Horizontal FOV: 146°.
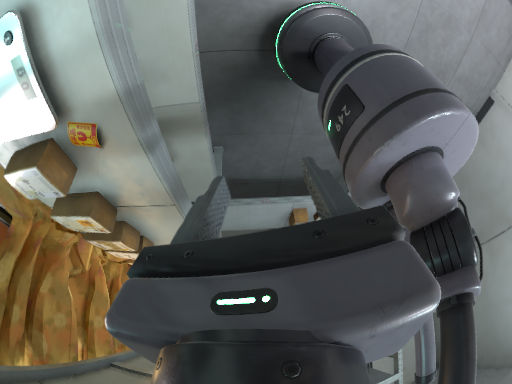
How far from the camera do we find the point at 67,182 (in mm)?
214

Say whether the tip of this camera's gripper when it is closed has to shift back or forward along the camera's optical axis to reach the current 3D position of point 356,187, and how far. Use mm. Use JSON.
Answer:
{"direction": "forward", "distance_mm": 162}

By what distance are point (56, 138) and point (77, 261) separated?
54.2cm

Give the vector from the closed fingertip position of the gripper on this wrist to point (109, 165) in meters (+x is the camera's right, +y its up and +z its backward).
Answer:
(-0.234, 0.028, -0.065)

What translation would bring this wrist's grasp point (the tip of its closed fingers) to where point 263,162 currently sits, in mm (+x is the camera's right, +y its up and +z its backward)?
(53, 227, -1428)

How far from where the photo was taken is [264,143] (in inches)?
56.27

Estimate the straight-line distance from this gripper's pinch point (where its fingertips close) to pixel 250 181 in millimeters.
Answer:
1648

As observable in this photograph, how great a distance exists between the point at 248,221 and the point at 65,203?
1.358m

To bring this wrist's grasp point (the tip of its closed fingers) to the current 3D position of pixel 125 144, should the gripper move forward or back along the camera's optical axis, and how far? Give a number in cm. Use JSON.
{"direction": "forward", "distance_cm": 3.7}

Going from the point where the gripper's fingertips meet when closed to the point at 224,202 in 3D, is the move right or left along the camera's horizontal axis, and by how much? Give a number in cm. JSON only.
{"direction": "left", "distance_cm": 3.5}

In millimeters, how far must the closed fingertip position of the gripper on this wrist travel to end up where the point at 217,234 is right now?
72

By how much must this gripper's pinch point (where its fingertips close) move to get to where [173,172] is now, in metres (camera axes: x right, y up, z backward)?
(-0.158, 0.023, -0.158)

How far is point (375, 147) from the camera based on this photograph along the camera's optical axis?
269 mm

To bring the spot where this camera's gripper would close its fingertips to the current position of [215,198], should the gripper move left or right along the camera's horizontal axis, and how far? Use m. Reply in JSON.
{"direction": "left", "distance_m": 0.039}

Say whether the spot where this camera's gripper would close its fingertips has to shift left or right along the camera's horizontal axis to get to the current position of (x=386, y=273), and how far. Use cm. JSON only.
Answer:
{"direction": "right", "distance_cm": 2.7}

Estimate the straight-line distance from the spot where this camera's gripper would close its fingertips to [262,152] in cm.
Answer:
135.7

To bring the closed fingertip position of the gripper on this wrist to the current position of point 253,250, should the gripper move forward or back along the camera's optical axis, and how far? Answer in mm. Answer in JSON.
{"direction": "back", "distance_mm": 117}

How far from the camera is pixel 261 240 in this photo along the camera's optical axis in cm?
7.2

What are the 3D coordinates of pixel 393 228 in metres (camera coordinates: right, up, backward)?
(0.047, -0.013, -0.057)

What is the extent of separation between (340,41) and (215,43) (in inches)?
23.28
